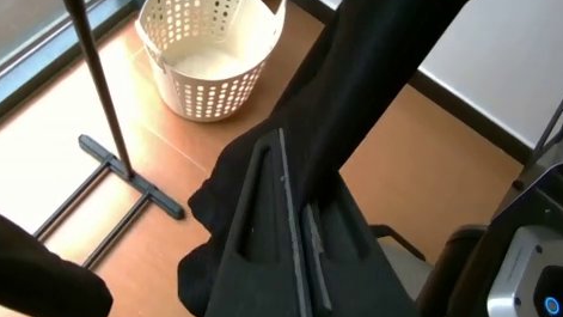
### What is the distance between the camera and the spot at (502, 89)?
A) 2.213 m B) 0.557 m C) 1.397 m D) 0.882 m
C

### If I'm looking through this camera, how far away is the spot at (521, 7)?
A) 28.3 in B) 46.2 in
B

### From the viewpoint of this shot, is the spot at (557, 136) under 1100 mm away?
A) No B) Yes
B

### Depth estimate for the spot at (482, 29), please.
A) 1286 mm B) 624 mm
A

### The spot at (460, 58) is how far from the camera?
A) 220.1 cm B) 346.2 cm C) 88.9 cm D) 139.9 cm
D

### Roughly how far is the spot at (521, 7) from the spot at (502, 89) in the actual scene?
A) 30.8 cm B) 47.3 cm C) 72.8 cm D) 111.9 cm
A

